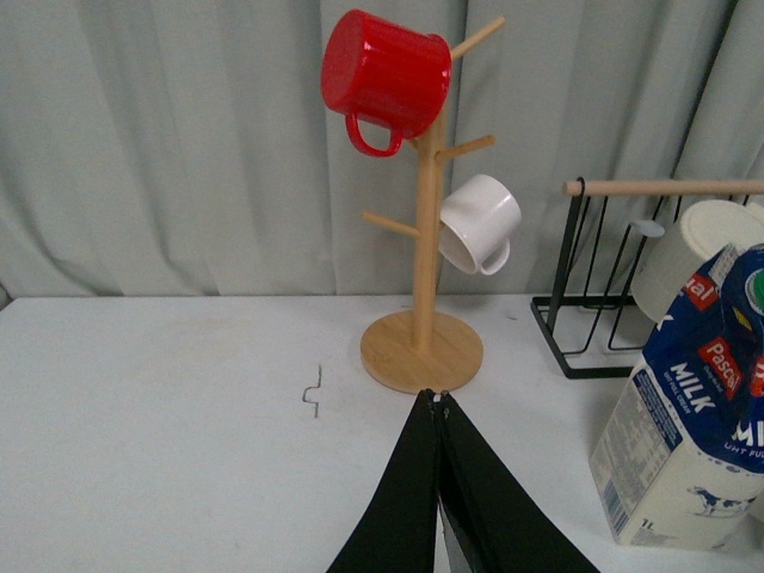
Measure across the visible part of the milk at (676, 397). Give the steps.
Physical size ≈ 16.6 cm
Edge pixels: (676, 296), (676, 547)
Apparent size = 547 - 296 = 251 px
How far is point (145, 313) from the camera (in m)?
0.56
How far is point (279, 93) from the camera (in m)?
0.43
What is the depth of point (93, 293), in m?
0.58
